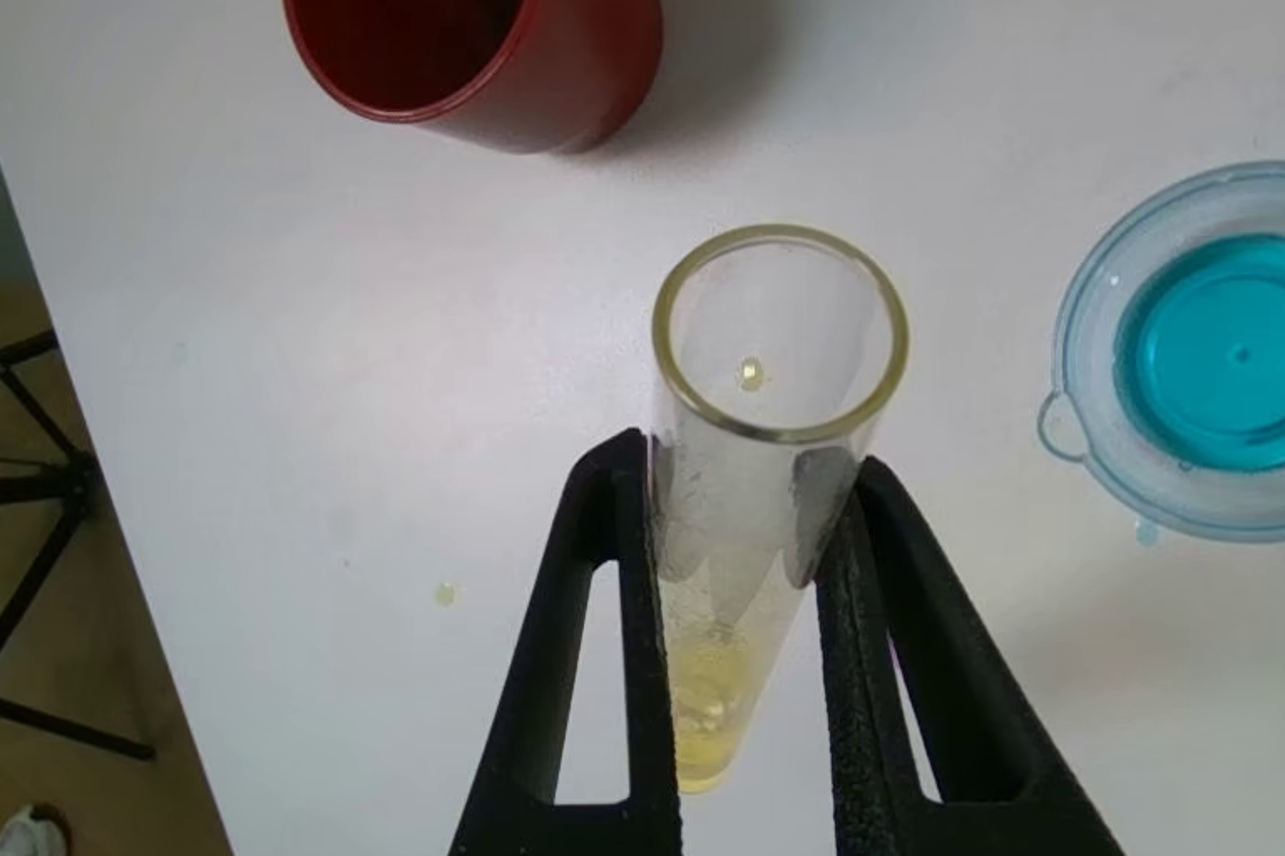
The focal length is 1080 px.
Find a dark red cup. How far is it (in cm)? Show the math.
Location: (472, 17)
Endpoints: (291, 34), (661, 34)
Span in the image = 661 − 291 = 370 px
Actual span ≈ 11.0 cm
Distance = focal length × actual span ÷ span in the image = 1080 × 11.0 ÷ 370 = 32.1 cm
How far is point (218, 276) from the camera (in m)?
0.431
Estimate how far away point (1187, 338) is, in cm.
29.2
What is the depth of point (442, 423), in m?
0.397
